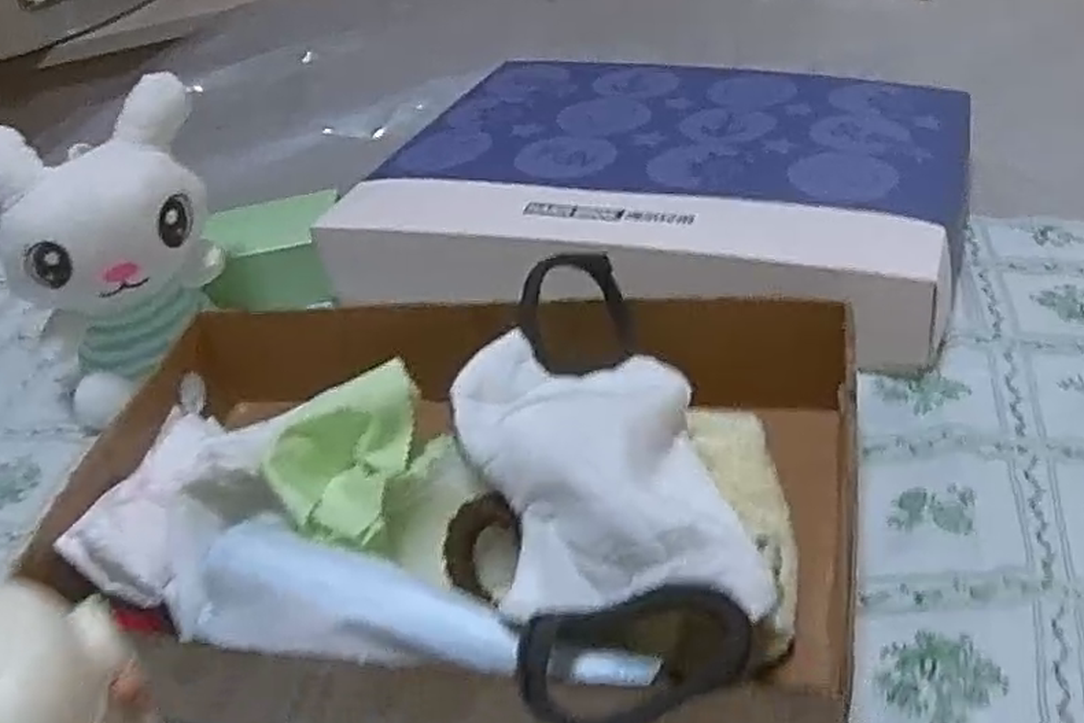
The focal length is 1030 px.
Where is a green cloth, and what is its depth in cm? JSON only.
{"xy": [343, 469], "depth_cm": 41.0}
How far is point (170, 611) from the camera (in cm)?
40.1
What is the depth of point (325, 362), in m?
0.518
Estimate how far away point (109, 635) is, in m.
0.214
